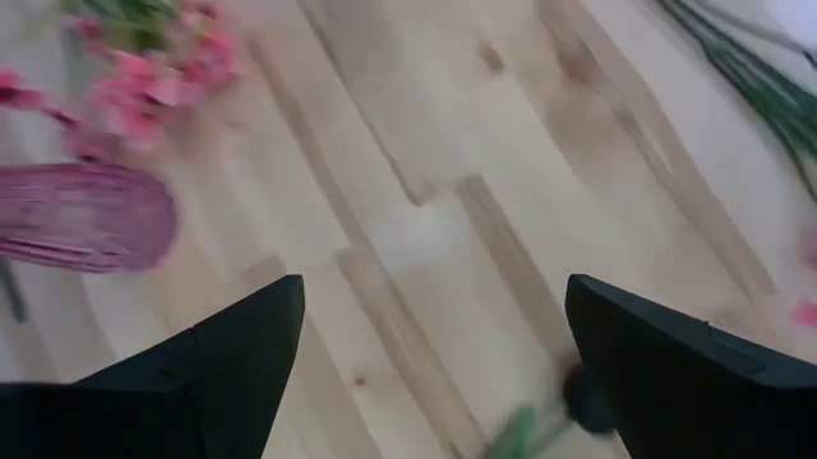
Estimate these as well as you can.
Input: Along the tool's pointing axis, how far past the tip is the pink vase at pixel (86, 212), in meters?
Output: 0.111m
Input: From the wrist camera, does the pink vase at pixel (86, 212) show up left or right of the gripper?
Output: left
